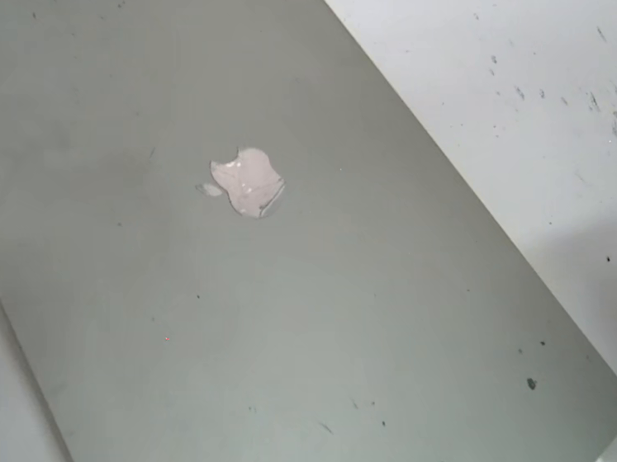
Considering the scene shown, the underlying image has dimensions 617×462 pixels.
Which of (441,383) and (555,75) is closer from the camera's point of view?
(441,383)

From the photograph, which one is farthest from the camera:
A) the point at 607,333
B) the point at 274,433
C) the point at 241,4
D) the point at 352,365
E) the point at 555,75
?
the point at 555,75

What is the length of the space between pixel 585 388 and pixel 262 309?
0.461ft

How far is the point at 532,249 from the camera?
30.5 centimetres

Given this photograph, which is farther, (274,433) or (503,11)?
(503,11)

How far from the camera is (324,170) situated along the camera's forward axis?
24.8 cm

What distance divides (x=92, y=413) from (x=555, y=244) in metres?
0.24

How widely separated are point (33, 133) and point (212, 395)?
111mm

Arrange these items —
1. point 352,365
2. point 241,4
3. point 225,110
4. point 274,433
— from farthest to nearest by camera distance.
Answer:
point 241,4 > point 225,110 > point 352,365 > point 274,433

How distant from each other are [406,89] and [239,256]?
15.5cm

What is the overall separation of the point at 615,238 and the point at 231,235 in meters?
0.22

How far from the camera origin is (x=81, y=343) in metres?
0.17

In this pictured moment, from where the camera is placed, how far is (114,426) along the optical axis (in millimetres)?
164

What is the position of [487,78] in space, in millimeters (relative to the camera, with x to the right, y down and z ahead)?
(99, -84, 357)

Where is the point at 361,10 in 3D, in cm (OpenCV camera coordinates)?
(2.7, -12.0, 33.4)

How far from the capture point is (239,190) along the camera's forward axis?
8.78 inches

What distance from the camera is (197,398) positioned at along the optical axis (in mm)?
180

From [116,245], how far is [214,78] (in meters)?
0.09

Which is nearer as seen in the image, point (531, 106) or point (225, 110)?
point (225, 110)

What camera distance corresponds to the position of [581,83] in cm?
39.8

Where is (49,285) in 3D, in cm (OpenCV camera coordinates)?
(-8.5, 1.7, 17.0)

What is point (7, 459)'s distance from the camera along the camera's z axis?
15.4 centimetres

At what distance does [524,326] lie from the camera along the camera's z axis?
10.29 inches
